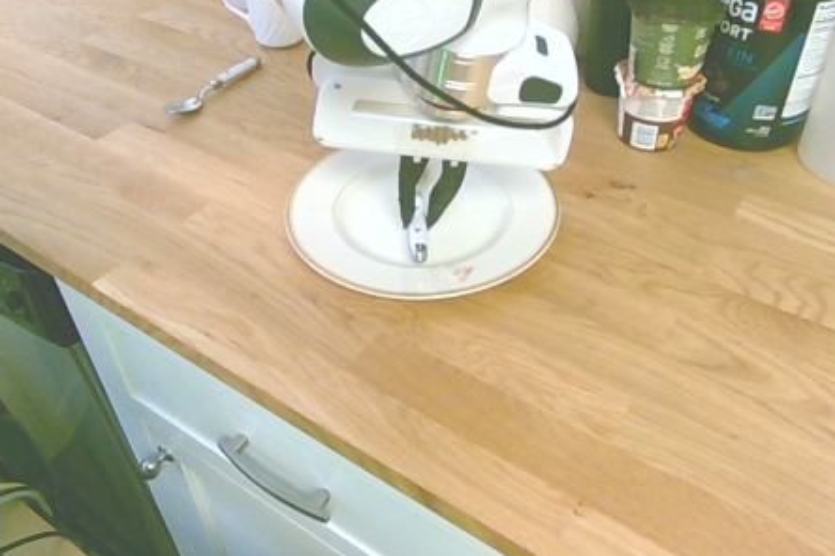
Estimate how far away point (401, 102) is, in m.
0.541
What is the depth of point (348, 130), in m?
0.559
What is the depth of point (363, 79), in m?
0.524
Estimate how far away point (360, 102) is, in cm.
54.2
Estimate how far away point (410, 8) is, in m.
0.397
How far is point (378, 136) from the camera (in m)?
0.563
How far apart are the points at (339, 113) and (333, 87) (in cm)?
2.5
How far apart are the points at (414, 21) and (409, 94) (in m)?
0.130
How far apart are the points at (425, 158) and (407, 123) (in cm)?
4.6
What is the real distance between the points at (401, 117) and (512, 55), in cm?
10.2
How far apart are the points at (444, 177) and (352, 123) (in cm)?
9.4
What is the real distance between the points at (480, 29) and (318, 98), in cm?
13.9
